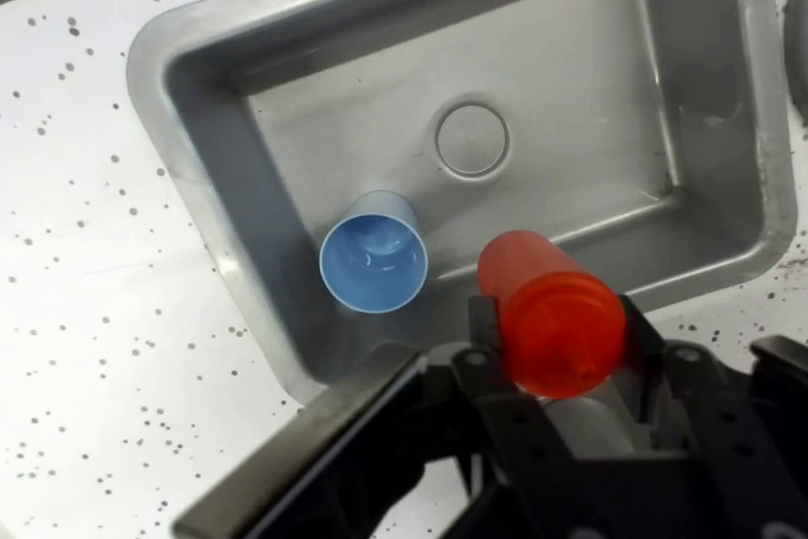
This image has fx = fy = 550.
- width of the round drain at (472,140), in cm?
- About 4 cm
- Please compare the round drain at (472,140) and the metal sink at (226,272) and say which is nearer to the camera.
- The metal sink
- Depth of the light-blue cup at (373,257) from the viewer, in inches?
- About 11 in
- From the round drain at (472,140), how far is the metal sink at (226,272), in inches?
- About 6 in
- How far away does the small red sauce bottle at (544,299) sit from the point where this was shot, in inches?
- About 6 in
